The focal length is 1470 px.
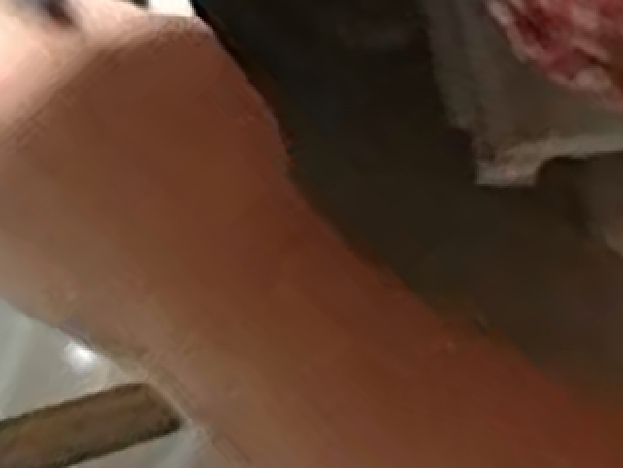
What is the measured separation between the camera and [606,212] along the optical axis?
0.639m

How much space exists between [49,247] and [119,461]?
0.628 feet

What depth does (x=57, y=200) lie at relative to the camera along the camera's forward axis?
293 millimetres

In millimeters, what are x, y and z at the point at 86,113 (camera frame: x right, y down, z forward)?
(-46, -25, 298)

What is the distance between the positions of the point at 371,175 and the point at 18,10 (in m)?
0.429

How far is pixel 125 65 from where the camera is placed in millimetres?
303

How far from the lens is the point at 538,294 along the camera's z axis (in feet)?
2.238

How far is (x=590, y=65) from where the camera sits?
0.420 meters

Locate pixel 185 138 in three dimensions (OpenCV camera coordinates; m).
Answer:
(-0.026, -0.019, 0.300)

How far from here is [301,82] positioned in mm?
733

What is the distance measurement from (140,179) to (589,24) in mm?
156

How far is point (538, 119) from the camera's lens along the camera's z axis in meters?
0.536

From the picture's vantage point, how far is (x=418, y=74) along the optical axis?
2.396 feet

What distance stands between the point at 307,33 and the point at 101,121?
0.444m

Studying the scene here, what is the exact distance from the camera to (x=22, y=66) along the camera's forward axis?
0.292 meters

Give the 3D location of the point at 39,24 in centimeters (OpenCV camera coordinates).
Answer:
(-5.6, -4.4, 30.2)
